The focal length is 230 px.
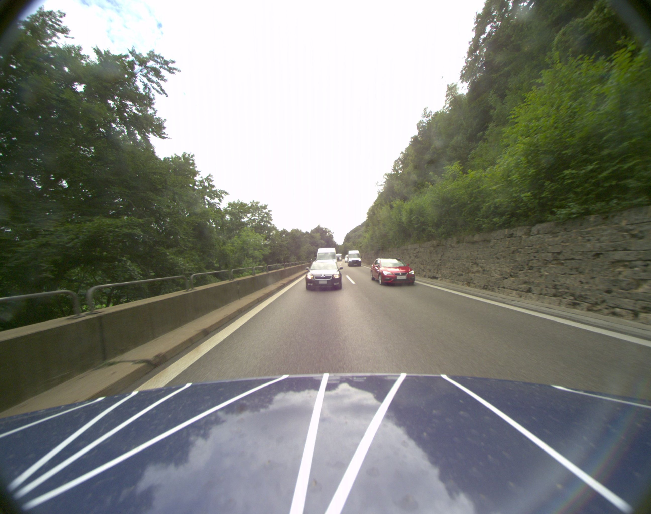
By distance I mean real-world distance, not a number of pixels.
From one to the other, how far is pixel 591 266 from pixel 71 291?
41.3 metres

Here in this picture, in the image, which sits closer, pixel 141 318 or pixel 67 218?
pixel 141 318

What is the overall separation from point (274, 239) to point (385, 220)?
2746 cm

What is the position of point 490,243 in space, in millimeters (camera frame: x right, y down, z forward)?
(6504, -630, 9069)

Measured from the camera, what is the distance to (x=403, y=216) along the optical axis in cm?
2069

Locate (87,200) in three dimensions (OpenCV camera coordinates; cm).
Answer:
(-1650, -409, 1577)

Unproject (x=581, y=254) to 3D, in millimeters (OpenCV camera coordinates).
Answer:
(6382, -116, 5724)

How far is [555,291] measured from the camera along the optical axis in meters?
6.18

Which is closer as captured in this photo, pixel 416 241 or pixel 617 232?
pixel 617 232

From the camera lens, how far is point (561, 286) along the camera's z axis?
237 inches

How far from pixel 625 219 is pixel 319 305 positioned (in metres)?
7.88

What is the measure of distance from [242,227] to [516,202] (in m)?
38.5

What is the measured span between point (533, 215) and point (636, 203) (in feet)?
7.48

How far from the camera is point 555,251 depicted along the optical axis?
6.42m

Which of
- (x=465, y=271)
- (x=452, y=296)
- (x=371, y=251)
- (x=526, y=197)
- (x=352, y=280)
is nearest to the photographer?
(x=526, y=197)

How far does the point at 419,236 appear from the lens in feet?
56.9

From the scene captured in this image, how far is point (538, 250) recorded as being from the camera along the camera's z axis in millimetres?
6966

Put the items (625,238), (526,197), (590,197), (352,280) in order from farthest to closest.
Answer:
(352,280) → (526,197) → (590,197) → (625,238)

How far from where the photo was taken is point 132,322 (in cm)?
383

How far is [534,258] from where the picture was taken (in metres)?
7.09

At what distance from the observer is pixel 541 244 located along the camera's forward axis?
271 inches

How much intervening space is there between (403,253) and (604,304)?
1484cm

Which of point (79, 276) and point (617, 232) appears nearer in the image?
point (617, 232)
